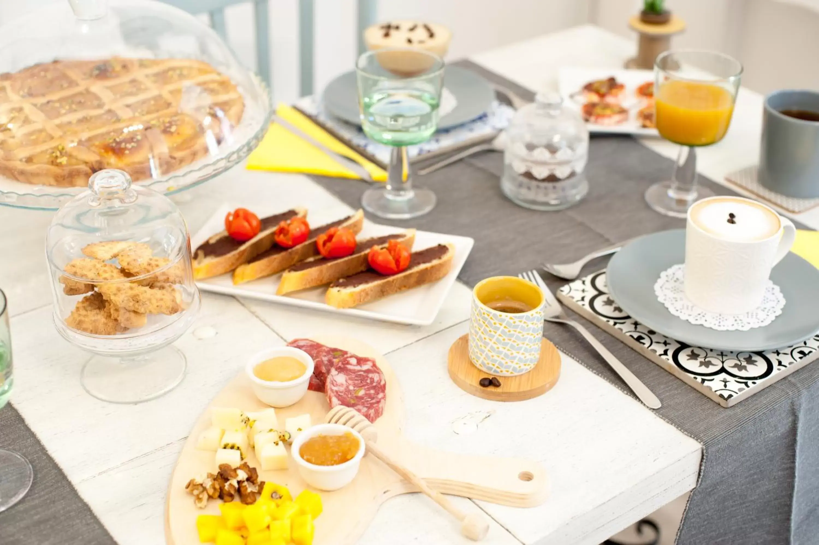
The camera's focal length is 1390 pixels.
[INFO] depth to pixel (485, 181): 150.1 cm
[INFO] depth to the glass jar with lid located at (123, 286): 112.9 cm
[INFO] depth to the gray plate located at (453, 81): 166.9 cm
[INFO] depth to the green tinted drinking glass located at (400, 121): 139.9 cm
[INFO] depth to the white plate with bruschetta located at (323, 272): 128.3 cm
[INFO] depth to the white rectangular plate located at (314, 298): 128.3 cm
